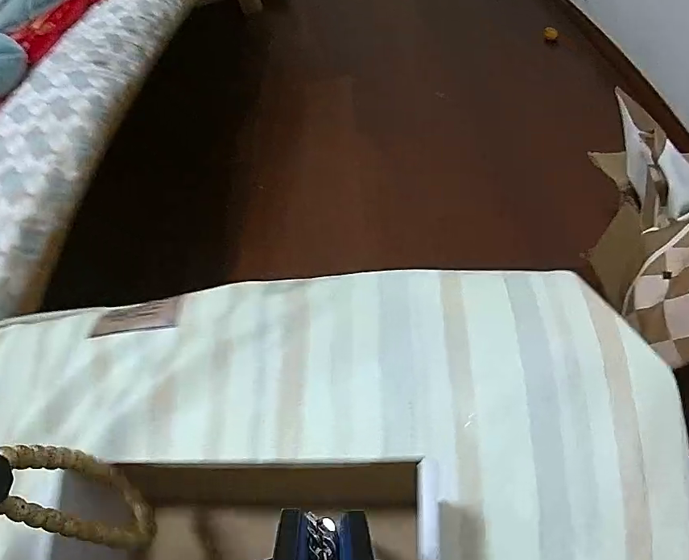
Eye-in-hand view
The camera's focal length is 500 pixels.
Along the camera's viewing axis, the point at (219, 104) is 140.7 cm out.
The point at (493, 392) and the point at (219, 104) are 137.7 cm apart.
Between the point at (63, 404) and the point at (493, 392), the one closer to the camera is the point at (493, 392).
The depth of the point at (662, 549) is 17.9 cm.
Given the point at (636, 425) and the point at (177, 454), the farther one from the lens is the point at (177, 454).
